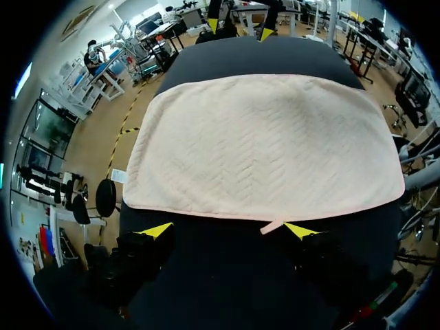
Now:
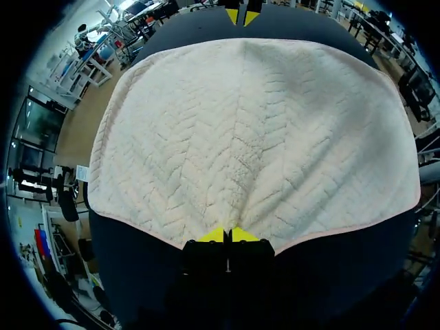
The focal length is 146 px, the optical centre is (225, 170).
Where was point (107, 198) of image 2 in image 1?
[146, 197]
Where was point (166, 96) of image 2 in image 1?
[197, 123]
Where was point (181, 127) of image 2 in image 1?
[211, 146]
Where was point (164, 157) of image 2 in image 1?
[200, 166]
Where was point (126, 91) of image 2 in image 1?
[160, 114]
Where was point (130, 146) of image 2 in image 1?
[170, 158]
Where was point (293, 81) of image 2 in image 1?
[288, 112]
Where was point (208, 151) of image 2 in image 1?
[232, 163]
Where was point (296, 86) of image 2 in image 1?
[290, 116]
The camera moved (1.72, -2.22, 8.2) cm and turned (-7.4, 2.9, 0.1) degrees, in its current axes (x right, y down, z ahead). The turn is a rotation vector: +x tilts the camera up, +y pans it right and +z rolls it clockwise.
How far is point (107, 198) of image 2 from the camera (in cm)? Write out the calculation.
In image 1: (146, 197)
Lens distortion: too large to triangulate
Depth ≈ 17.2 cm
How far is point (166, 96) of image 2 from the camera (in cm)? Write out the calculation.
In image 1: (197, 123)
Lens distortion: too large to triangulate
Depth ≈ 18.5 cm
